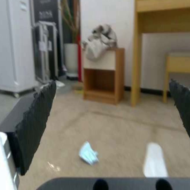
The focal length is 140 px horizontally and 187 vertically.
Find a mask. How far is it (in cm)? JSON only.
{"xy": [88, 154], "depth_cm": 75.1}
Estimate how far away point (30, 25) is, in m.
1.748
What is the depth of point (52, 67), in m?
2.199
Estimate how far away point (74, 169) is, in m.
0.683
